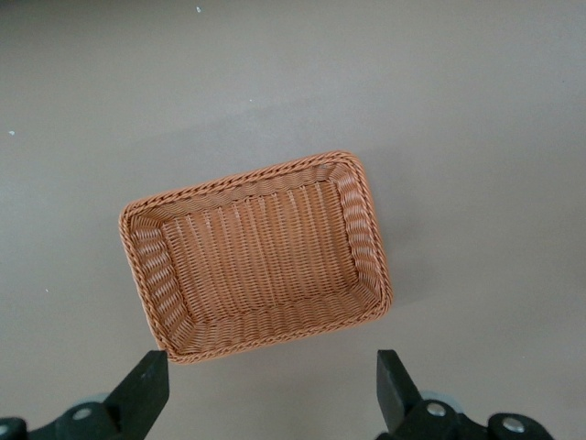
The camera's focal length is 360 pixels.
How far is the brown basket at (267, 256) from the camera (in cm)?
49.8
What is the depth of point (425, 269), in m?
0.56
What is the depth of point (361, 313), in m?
0.51
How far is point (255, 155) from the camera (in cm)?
53.1
